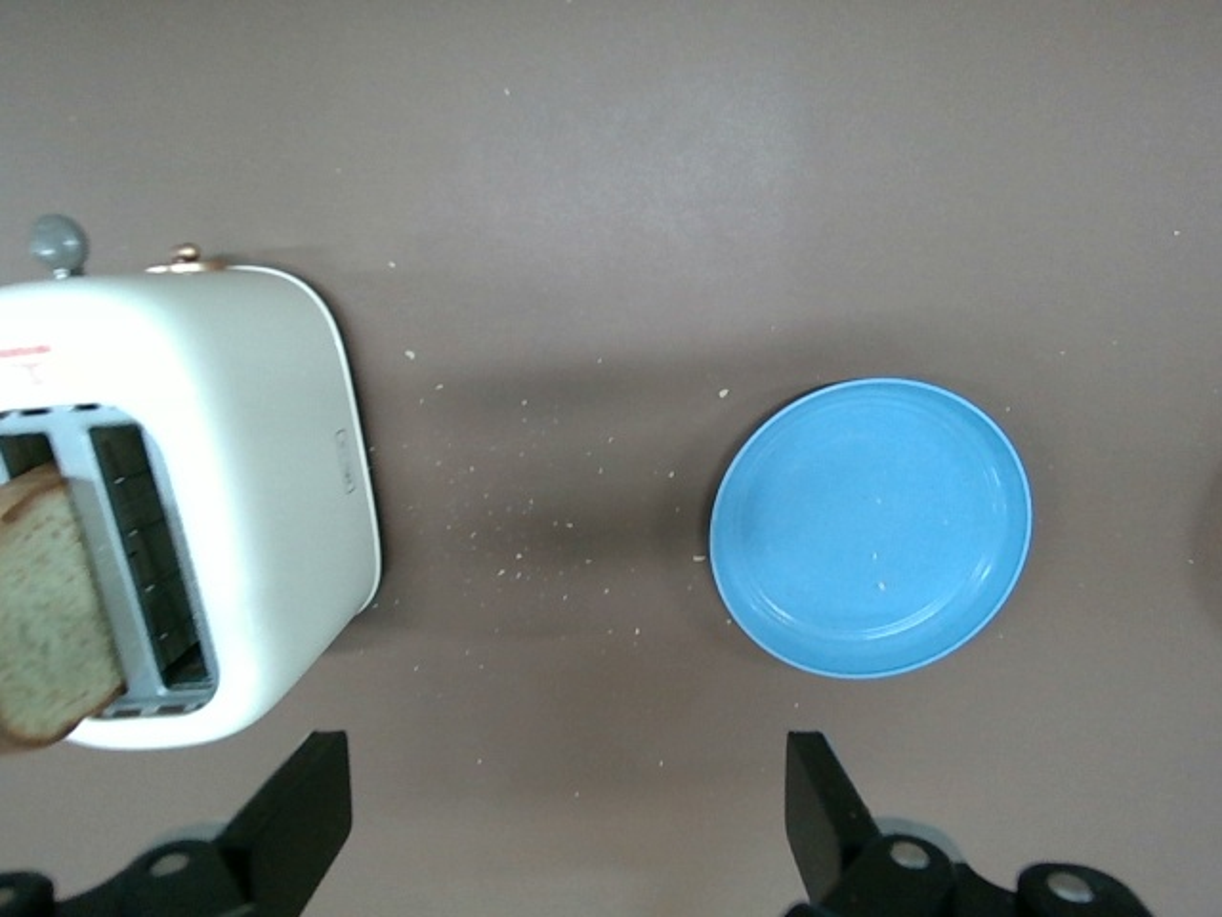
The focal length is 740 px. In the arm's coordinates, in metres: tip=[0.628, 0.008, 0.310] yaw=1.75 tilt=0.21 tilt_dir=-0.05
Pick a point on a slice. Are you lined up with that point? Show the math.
Slice: at (62, 673)
Going straight down, the gripper lands at: (624, 418)
Offset right in the picture ≈ -0.237 m
Offset up in the picture ≈ -0.066 m
Picture right, in the arm's axes = (cos(yaw), sin(yaw)) = (cos(1.75), sin(1.75)) = (-0.178, 0.984)
Picture up, in the arm's axes = (-sin(yaw), cos(yaw)) = (-0.984, -0.178)
Move = offset right * picture right + offset up * picture up = -0.237 * (-0.178, 0.984) + (-0.066) * (-0.984, -0.178) = (0.107, -0.221) m
Target = tip + move = (0.628, 0.008) + (0.107, -0.221) = (0.735, -0.213) m
Length of the move = sqrt(0.107^2 + (-0.221)^2) = 0.246 m
Lined up (within 0.02 m)? 0.246 >= 0.02, so no
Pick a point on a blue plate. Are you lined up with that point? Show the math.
Blue plate: at (871, 533)
Going straight down, the gripper lands at: (624, 418)
Offset right in the picture ≈ 0.159 m
Offset up in the picture ≈ -0.077 m
Picture right, in the arm's axes = (cos(yaw), sin(yaw)) = (cos(1.75), sin(1.75)) = (-0.178, 0.984)
Picture up, in the arm's axes = (-sin(yaw), cos(yaw)) = (-0.984, -0.178)
Move = offset right * picture right + offset up * picture up = 0.159 * (-0.178, 0.984) + (-0.077) * (-0.984, -0.178) = (0.047, 0.170) m
Target = tip + move = (0.628, 0.008) + (0.047, 0.170) = (0.675, 0.178) m
Length of the move = sqrt(0.047^2 + 0.170^2) = 0.176 m
Lined up (within 0.02 m)? 0.176 >= 0.02, so no
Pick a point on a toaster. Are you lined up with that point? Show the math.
Toaster: at (184, 390)
Going straight down, the gripper lands at: (624, 418)
Offset right in the picture ≈ -0.179 m
Offset up in the picture ≈ 0.051 m
Picture right, in the arm's axes = (cos(yaw), sin(yaw)) = (cos(1.75), sin(1.75)) = (-0.178, 0.984)
Picture up, in the arm's axes = (-sin(yaw), cos(yaw)) = (-0.984, -0.178)
Move = offset right * picture right + offset up * picture up = -0.179 * (-0.178, 0.984) + 0.051 * (-0.984, -0.178) = (-0.018, -0.185) m
Target = tip + move = (0.628, 0.008) + (-0.018, -0.185) = (0.610, -0.177) m
Length of the move = sqrt((-0.018)^2 + (-0.185)^2) = 0.186 m
Lined up (within 0.02 m)? 0.186 >= 0.02, so no
